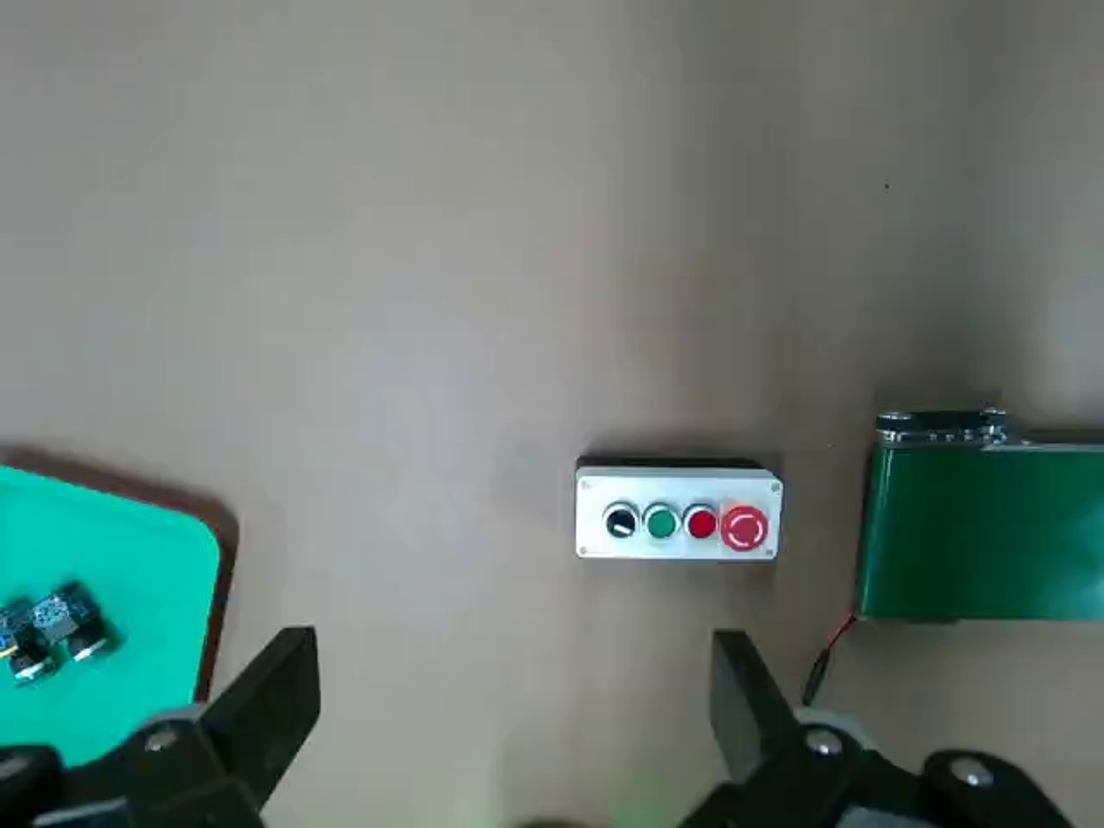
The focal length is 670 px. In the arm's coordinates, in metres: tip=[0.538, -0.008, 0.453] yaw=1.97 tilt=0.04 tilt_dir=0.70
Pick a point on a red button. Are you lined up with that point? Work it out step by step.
Red button: at (746, 525)
Where the gripper would land: (547, 394)
Error right in the image ≈ 0.161 m
Error up in the image ≈ -0.097 m
Image right, in the arm's axes = (cos(yaw), sin(yaw)) = (cos(1.97), sin(1.97)) = (-0.389, 0.921)
Image up, in the arm's axes = (-sin(yaw), cos(yaw)) = (-0.921, -0.389)
Move = error right × image right + error up × image up = 0.161 × (-0.389, 0.921) + (-0.097) × (-0.921, -0.389) = (0.027, 0.186) m
Target = tip + move = (0.538, -0.008) + (0.027, 0.186) = (0.565, 0.178) m
Distance to move = √(0.027² + 0.186²) = 0.188 m
Lined up (within 0.02 m)? 0.188 ≥ 0.02, so no
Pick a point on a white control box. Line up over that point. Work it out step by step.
White control box: at (642, 513)
Where the gripper would land: (547, 394)
Error right in the image ≈ 0.079 m
Error up in the image ≈ -0.091 m
Image right, in the arm's axes = (cos(yaw), sin(yaw)) = (cos(1.97), sin(1.97)) = (-0.389, 0.921)
Image up, in the arm's axes = (-sin(yaw), cos(yaw)) = (-0.921, -0.389)
Move = error right × image right + error up × image up = 0.079 × (-0.389, 0.921) + (-0.091) × (-0.921, -0.389) = (0.053, 0.108) m
Target = tip + move = (0.538, -0.008) + (0.053, 0.108) = (0.591, 0.100) m
Distance to move = √(0.053² + 0.108²) = 0.120 m
Already lined up (within 0.02 m)? 0.120 ≥ 0.02, so no
